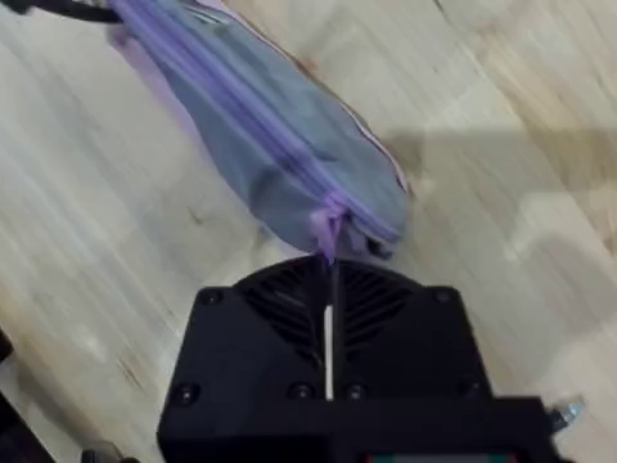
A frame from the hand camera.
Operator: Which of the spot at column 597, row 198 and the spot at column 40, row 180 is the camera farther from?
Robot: spot at column 40, row 180
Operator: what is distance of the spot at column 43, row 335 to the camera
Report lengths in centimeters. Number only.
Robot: 38.5
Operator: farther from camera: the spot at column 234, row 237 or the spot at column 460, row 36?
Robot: spot at column 234, row 237
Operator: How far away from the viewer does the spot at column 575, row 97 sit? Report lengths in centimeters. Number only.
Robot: 27.1
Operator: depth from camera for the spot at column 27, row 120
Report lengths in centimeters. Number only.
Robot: 34.6
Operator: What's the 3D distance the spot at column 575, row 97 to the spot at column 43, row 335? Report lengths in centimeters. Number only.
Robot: 41.9
